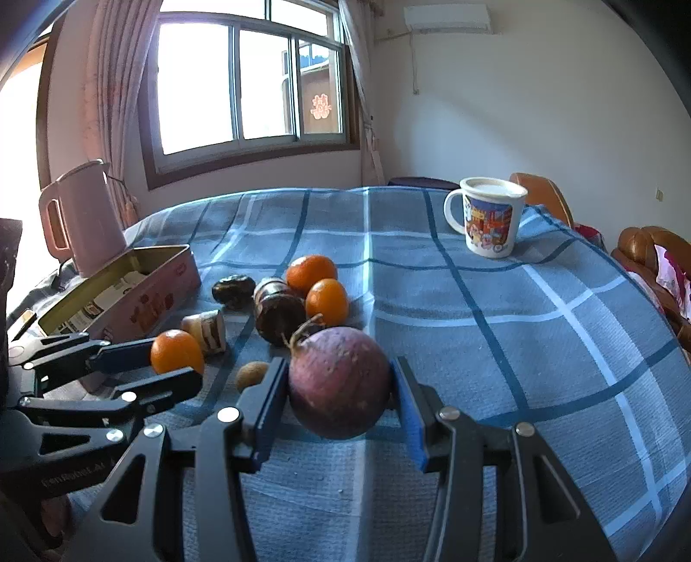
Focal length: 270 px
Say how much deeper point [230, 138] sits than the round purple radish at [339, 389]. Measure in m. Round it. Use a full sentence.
Behind the round purple radish at [339, 389], at a greater camera distance, sits point [230, 138], by 1.22 m.
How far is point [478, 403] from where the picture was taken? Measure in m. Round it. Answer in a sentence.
The distance from the camera to point [478, 403] comes out to 0.14 m.
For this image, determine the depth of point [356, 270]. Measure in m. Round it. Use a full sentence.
Relative to the camera, point [356, 270] sits at a depth of 0.29 m.
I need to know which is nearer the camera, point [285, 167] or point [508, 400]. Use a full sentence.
Between point [285, 167] and point [508, 400], the one closer to the camera is point [508, 400].
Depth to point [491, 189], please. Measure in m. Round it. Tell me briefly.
Point [491, 189] sits 0.30 m from the camera.
